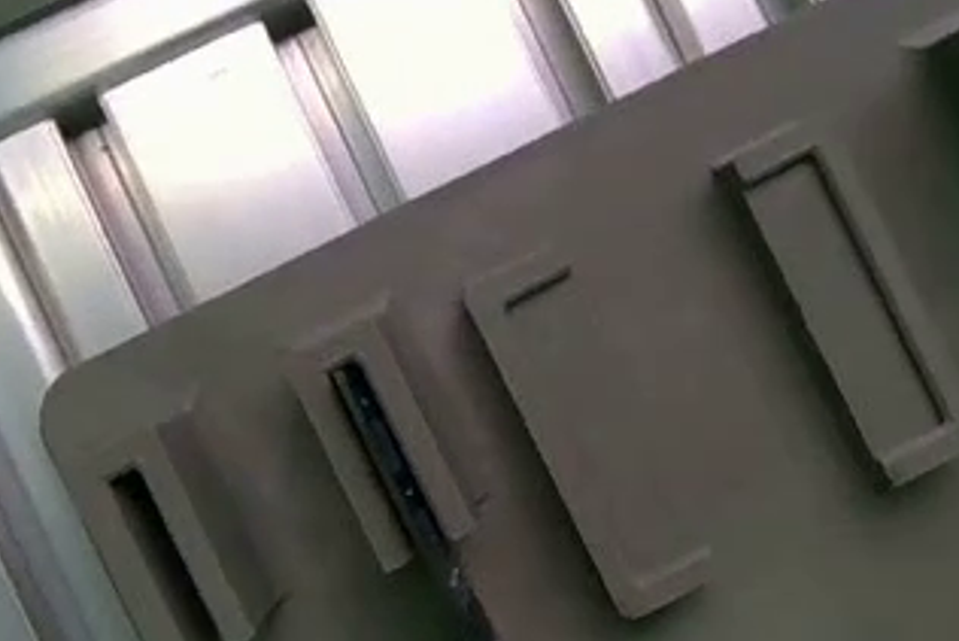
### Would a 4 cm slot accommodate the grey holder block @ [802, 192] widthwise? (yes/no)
yes

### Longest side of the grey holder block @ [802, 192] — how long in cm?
about 5.8 cm

